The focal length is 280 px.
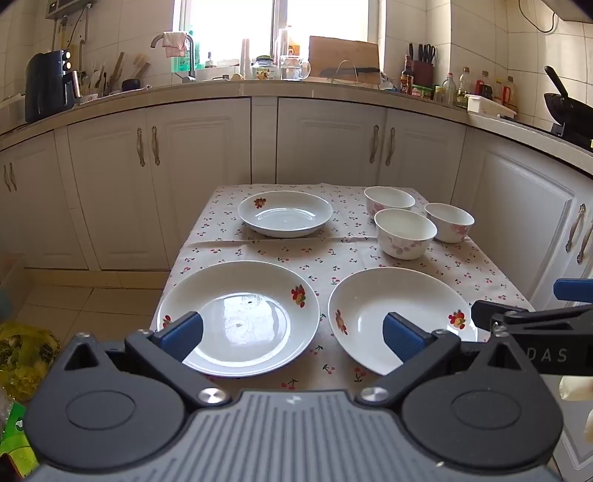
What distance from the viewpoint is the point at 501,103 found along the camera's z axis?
93.6cm

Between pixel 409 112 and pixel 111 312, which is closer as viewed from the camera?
pixel 409 112

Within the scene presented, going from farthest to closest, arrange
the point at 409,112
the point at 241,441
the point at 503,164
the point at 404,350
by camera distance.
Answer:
the point at 409,112 > the point at 503,164 > the point at 404,350 > the point at 241,441

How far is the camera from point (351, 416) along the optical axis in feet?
0.172

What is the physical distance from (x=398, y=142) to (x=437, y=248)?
0.594 metres

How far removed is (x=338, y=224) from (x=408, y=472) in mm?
515

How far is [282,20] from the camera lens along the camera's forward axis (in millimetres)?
1061

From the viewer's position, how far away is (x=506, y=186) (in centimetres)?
71.5

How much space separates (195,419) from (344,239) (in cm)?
44.2

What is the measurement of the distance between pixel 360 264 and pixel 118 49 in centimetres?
152.9

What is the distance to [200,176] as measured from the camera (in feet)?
2.985

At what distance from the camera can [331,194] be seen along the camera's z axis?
0.669 m

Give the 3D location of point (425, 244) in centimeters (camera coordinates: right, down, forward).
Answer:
(20.7, -0.6, 39.8)

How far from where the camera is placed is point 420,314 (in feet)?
1.034

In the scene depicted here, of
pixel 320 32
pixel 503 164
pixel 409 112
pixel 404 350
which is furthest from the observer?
pixel 320 32

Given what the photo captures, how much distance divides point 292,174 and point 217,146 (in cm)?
28.0

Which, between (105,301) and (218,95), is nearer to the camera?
(218,95)

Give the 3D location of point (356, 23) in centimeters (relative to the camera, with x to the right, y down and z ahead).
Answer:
(34.1, -121.4, 109.2)

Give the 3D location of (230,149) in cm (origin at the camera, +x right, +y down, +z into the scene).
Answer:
(-21.0, -33.4, 87.4)

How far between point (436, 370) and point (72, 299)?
150.9 cm

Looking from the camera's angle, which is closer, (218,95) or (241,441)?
(241,441)

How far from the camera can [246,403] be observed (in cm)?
5.7

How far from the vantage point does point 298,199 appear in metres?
0.576
